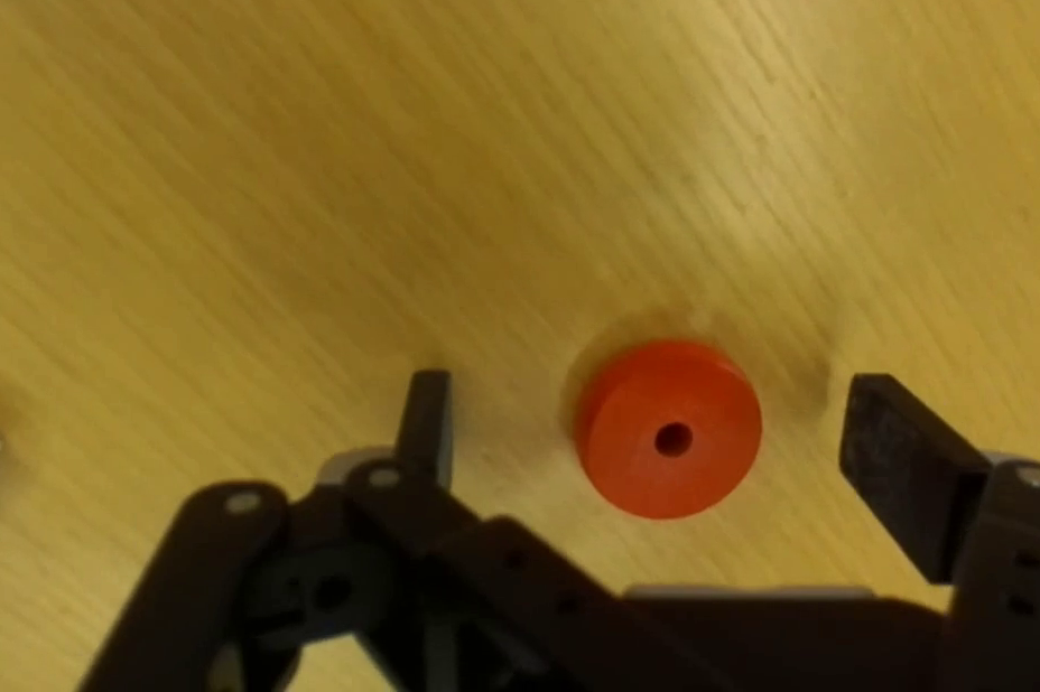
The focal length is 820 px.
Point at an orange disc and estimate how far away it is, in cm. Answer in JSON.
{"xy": [670, 405], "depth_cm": 16.0}
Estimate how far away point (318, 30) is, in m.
0.14
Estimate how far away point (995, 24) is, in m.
0.15
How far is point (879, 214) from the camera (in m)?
0.16
